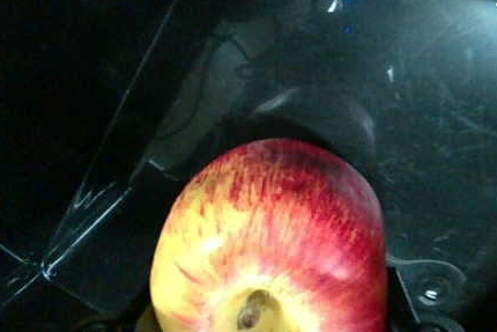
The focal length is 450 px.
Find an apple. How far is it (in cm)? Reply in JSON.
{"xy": [269, 271], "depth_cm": 11.3}
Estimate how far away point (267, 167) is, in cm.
12.6
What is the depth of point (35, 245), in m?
0.184
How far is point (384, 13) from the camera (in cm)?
15.3
